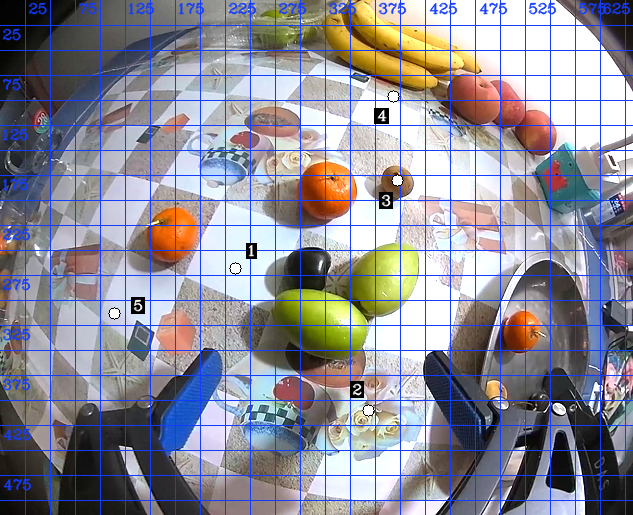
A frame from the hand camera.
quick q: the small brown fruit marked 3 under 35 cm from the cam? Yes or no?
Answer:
yes
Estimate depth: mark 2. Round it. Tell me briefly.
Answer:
Mark 2 sits about 15 cm away.
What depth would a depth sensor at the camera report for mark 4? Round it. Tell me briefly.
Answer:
It's 21 cm away.
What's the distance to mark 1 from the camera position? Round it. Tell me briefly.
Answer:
Close to 16 cm.
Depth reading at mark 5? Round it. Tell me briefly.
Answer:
Mark 5 sits about 14 cm away.
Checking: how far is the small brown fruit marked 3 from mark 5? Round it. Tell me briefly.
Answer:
24 cm
